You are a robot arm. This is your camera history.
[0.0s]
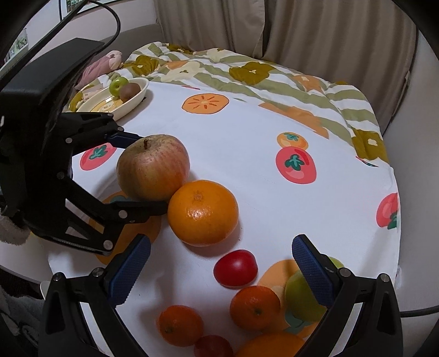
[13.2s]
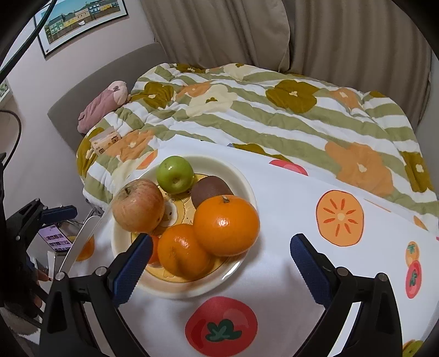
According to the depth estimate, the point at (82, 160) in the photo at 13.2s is 0.670 m from the camera.
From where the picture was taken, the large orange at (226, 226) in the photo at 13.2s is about 0.127 m away.
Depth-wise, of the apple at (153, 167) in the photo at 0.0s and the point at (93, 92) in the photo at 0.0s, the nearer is the apple at (153, 167) in the photo at 0.0s.
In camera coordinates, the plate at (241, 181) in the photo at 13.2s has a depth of 0.200 m.
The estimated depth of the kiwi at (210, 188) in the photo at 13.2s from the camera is 0.195 m.
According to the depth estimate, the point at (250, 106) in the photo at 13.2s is 0.640 m from the camera.
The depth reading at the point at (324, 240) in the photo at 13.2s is 0.169 m.
